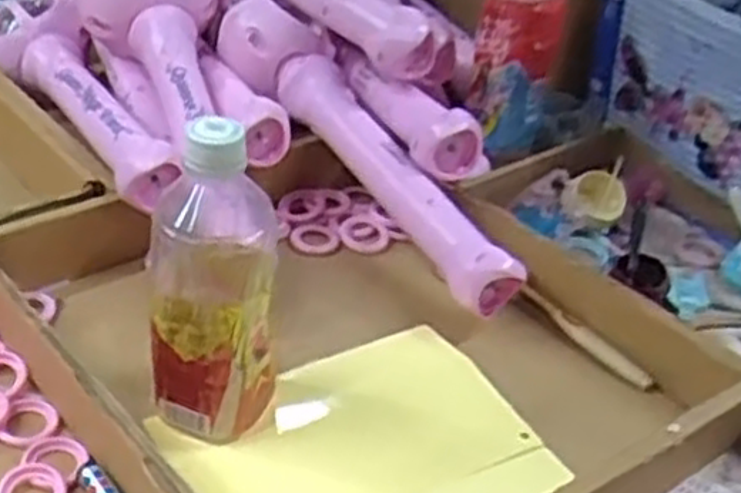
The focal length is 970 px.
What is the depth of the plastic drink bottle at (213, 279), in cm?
52.9
